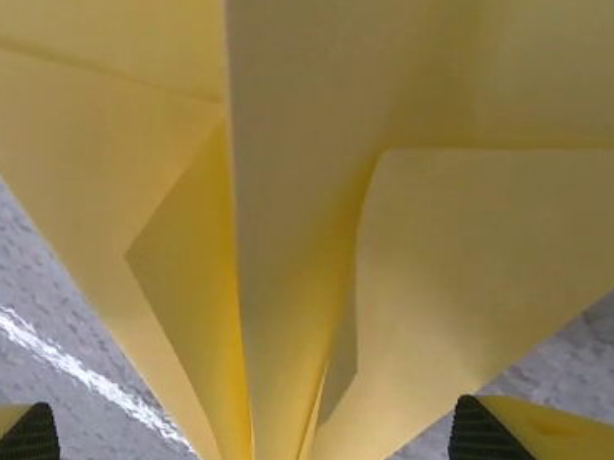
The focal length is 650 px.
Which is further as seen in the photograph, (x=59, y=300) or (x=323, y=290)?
(x=59, y=300)

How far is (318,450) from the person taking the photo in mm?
122

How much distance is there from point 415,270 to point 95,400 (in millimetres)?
85

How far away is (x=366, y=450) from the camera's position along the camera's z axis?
0.403 ft

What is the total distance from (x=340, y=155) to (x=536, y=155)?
2.7 centimetres

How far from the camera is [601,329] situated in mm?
115

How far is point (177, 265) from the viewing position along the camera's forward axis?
0.349 ft

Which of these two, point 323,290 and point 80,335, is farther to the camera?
point 80,335

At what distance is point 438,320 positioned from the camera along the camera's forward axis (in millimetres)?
107

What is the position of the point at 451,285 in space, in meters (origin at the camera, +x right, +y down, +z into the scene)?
(0.022, 0.008, 0.104)

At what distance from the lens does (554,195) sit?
0.309ft

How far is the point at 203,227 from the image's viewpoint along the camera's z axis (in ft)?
0.345

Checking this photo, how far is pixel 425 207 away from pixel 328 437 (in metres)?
0.048

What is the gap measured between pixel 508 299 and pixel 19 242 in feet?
0.325

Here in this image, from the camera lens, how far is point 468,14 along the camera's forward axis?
94mm

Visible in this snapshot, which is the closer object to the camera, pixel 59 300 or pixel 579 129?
pixel 579 129

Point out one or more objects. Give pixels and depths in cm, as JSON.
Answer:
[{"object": "paper plane", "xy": [378, 84], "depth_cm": 9.4}]

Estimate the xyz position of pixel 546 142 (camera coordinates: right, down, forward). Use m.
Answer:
(0.035, -0.013, 0.097)
